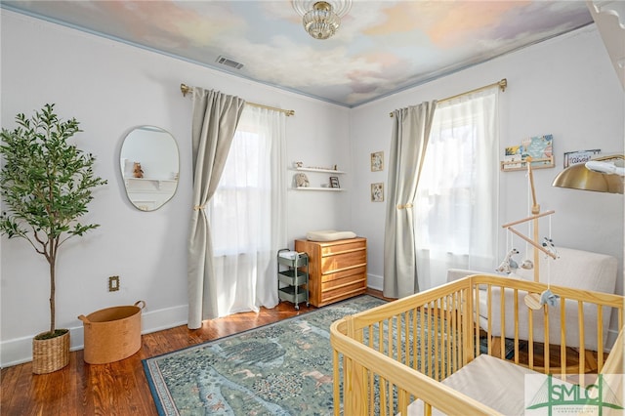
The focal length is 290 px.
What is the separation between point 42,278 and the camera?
2225 mm

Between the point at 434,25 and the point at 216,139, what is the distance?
211 centimetres

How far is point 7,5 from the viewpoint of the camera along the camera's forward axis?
2064 mm

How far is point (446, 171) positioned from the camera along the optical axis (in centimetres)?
318

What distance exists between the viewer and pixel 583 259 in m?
2.14

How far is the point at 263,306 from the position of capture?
3.31 metres

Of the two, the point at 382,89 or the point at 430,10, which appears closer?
the point at 430,10

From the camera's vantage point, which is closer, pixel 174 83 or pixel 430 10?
pixel 430 10

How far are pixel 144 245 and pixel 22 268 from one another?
0.79 meters

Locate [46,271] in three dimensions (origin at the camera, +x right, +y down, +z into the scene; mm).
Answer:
(-2049, 493, 2246)

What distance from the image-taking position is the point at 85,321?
6.96 feet

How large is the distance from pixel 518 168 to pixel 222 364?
2.99 m

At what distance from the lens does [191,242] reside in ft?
9.07

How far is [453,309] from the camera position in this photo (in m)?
1.55

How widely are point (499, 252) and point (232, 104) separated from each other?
9.89 ft

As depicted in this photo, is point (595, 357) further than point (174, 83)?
No

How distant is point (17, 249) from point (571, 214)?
14.2 ft

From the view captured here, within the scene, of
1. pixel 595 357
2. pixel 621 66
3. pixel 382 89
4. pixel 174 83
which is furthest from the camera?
pixel 382 89

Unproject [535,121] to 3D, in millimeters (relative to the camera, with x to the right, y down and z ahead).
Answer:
(1984, -768, 2594)

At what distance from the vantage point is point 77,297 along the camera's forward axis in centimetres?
235

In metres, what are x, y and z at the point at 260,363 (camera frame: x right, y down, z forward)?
(-0.38, 1.13, 2.12)

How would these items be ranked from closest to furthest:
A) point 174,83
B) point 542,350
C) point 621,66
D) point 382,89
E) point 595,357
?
1. point 621,66
2. point 595,357
3. point 542,350
4. point 174,83
5. point 382,89

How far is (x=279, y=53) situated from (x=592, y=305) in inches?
119
